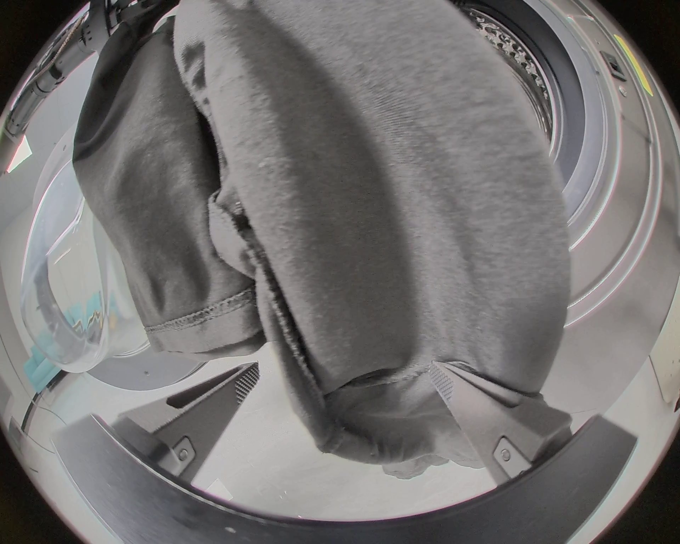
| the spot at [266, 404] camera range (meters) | 0.383 |
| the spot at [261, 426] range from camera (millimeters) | 324 |
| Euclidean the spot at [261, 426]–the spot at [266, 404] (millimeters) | 62 |
